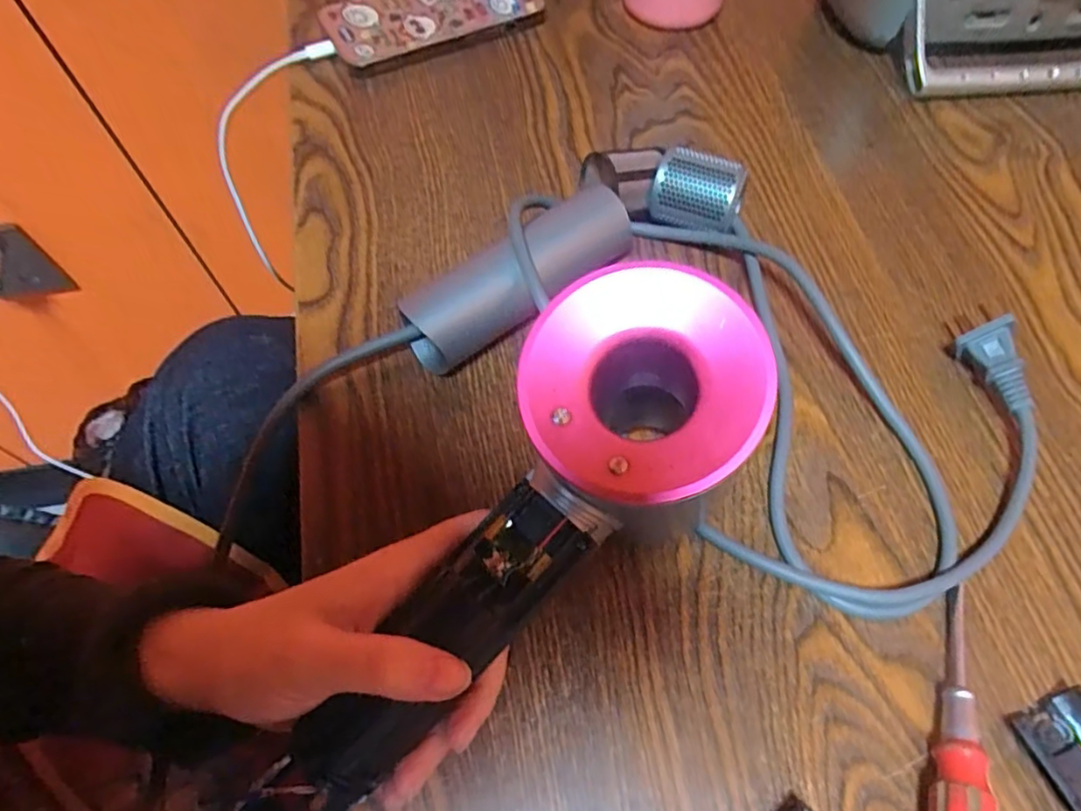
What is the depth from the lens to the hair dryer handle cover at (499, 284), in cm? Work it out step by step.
Opposite edges: (411, 345), (627, 212)
Real size across the line of sight ≈ 12.7 cm
Size in pixels = √((627 - 411)² + (345 - 212)²) = 254 px
Focal length ≈ 630 px
Distance = focal length · real size / size in pixels = 630 · 12.7 / 254 = 31.5 cm
